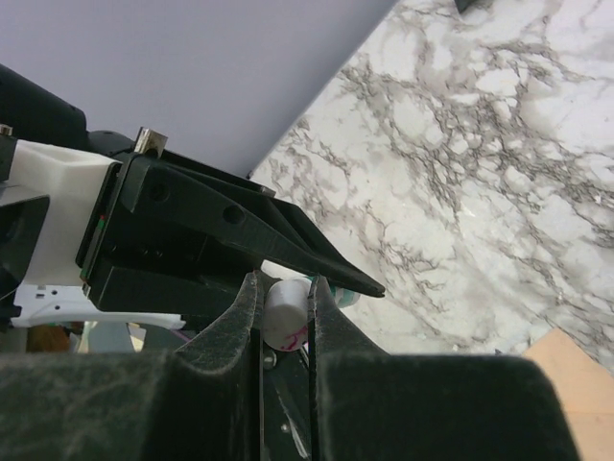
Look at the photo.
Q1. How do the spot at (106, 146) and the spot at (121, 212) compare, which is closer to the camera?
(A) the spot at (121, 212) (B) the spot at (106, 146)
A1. (A) the spot at (121, 212)

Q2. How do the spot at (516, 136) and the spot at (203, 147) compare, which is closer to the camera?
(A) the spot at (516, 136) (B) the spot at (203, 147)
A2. (A) the spot at (516, 136)

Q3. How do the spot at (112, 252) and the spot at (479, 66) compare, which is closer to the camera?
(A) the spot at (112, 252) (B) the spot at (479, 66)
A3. (A) the spot at (112, 252)

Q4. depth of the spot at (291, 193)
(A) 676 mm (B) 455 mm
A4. (A) 676 mm

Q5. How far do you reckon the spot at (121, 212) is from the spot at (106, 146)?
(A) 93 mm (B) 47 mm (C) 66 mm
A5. (A) 93 mm

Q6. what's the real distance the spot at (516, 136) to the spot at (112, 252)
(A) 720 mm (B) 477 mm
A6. (B) 477 mm

